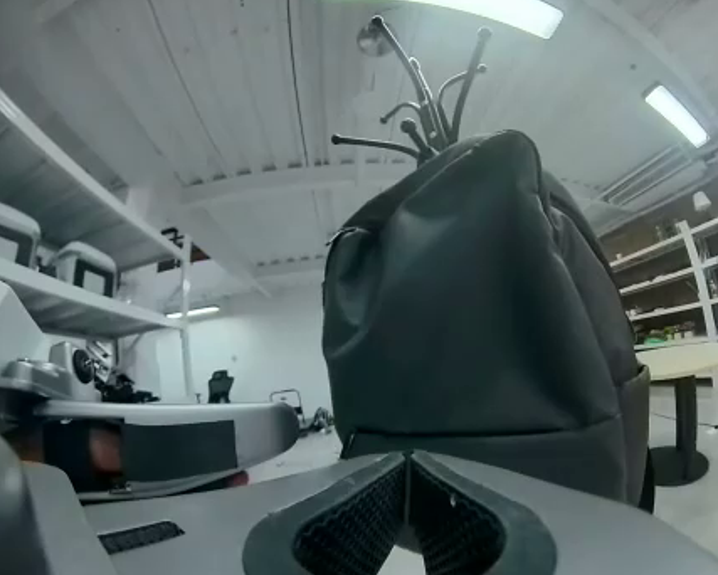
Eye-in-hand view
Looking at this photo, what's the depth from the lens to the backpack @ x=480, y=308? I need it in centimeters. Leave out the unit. 16.0
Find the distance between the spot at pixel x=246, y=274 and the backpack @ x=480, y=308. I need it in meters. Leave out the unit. 3.865
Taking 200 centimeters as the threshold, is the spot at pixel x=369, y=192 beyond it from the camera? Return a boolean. true
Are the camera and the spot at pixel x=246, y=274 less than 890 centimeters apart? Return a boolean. true
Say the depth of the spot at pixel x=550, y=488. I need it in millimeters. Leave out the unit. 51
